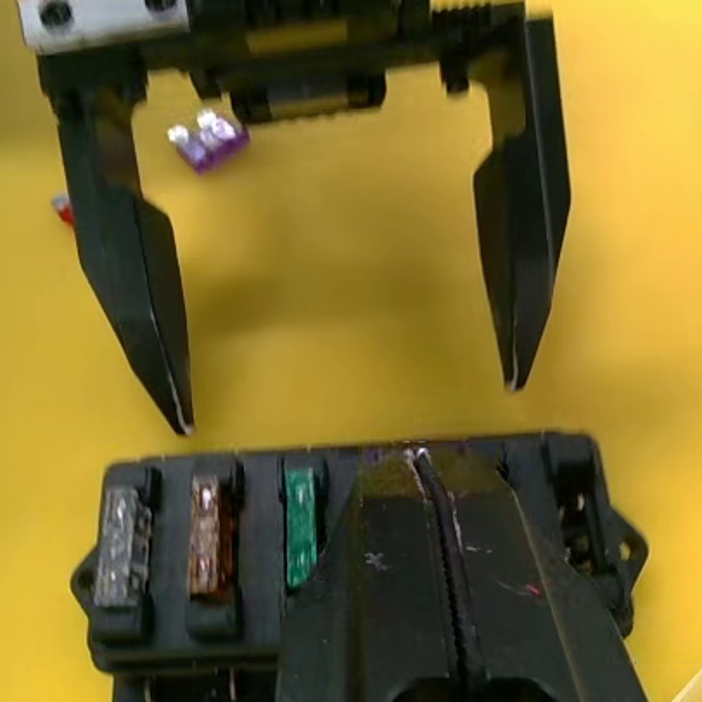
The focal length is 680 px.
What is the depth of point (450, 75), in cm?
15.1
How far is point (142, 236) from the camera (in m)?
0.137
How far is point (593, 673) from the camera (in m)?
0.058
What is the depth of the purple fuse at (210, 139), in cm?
20.4
